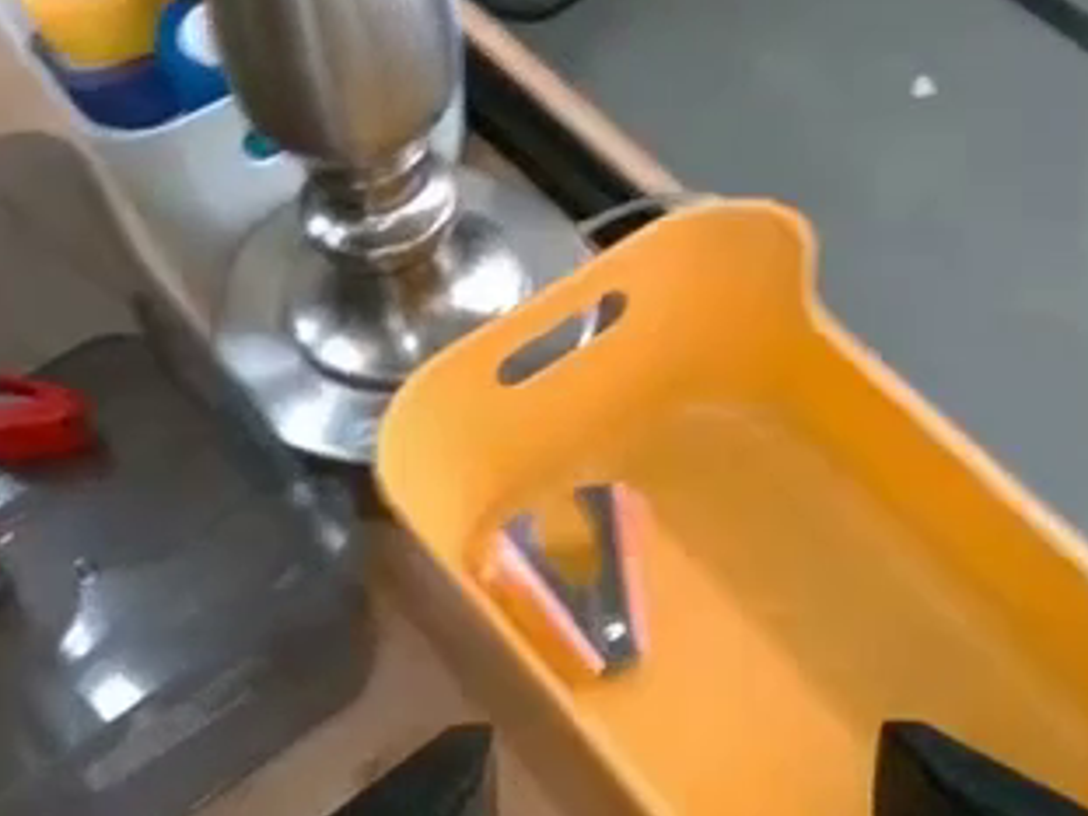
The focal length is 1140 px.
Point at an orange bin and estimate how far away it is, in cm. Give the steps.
Pixel: (872, 590)
Edges: (607, 758), (982, 448)
Size in the image = √((982 − 607)² + (758 − 448)²) = 487 px
True size ≈ 13.8 cm
Distance = focal length × true size / size in the image = 1140 × 13.8 / 487 = 32.3 cm
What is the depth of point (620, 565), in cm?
33.9
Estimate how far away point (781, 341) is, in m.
0.350
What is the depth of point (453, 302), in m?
0.348
